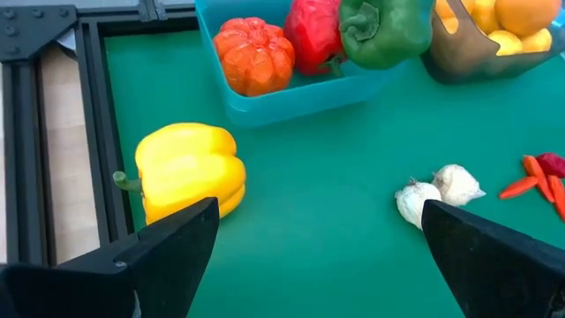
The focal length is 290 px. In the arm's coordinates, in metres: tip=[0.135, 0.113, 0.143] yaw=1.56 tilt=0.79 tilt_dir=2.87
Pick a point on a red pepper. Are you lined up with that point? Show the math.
Red pepper: pixel (312, 35)
Going straight down, the gripper lands at: (254, 253)
Offset right in the picture ≈ 0.038 m
Offset up in the picture ≈ 0.188 m
Picture right, in the arm's axes = (cos(yaw), sin(yaw)) = (cos(1.56), sin(1.56)) = (0.011, 1.000)
Picture up, in the arm's axes = (-sin(yaw), cos(yaw)) = (-1.000, 0.011)
Move = offset right * picture right + offset up * picture up = 0.038 * (0.011, 1.000) + 0.188 * (-1.000, 0.011) = (-0.188, 0.040) m
Target = tip + move = (0.135, 0.113) + (-0.188, 0.040) = (-0.053, 0.153) m
Distance to move = sqrt((-0.188)^2 + 0.040^2) = 0.192 m
Lined up (within 0.02 m)? 0.192 >= 0.02, so no
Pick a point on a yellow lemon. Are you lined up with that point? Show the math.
Yellow lemon: pixel (508, 41)
Going straight down, the gripper lands at: (254, 253)
Offset right in the picture ≈ 0.305 m
Offset up in the picture ≈ 0.255 m
Picture right, in the arm's axes = (cos(yaw), sin(yaw)) = (cos(1.56), sin(1.56)) = (0.011, 1.000)
Picture up, in the arm's axes = (-sin(yaw), cos(yaw)) = (-1.000, 0.011)
Move = offset right * picture right + offset up * picture up = 0.305 * (0.011, 1.000) + 0.255 * (-1.000, 0.011) = (-0.252, 0.308) m
Target = tip + move = (0.135, 0.113) + (-0.252, 0.308) = (-0.117, 0.421) m
Distance to move = sqrt((-0.252)^2 + 0.308^2) = 0.398 m
Lined up (within 0.02 m)? 0.398 >= 0.02, so no
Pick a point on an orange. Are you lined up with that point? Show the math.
Orange: pixel (526, 16)
Going straight down, the gripper lands at: (254, 253)
Offset right in the picture ≈ 0.314 m
Offset up in the picture ≈ 0.275 m
Picture right, in the arm's axes = (cos(yaw), sin(yaw)) = (cos(1.56), sin(1.56)) = (0.011, 1.000)
Picture up, in the arm's axes = (-sin(yaw), cos(yaw)) = (-1.000, 0.011)
Move = offset right * picture right + offset up * picture up = 0.314 * (0.011, 1.000) + 0.275 * (-1.000, 0.011) = (-0.272, 0.317) m
Target = tip + move = (0.135, 0.113) + (-0.272, 0.317) = (-0.137, 0.430) m
Distance to move = sqrt((-0.272)^2 + 0.317^2) = 0.418 m
Lined up (within 0.02 m)? 0.418 >= 0.02, so no
